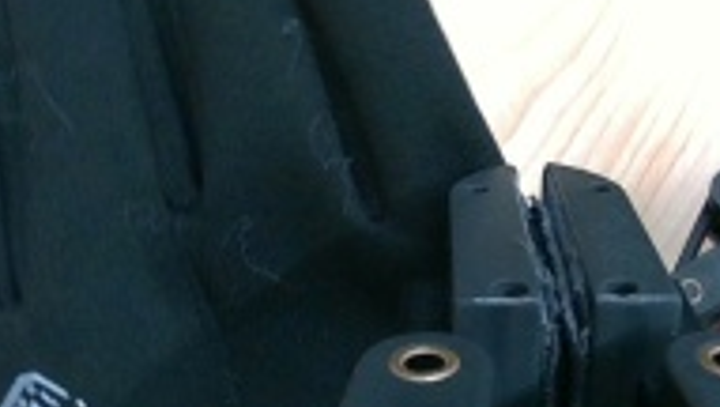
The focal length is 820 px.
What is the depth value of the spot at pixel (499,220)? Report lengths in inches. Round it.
4 in

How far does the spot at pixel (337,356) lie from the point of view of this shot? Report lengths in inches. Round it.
6 in

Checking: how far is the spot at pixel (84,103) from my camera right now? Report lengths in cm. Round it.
17 cm

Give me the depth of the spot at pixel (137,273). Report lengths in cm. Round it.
15 cm

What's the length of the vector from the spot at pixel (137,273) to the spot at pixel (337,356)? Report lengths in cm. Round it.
4 cm

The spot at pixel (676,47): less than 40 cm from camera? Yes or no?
yes

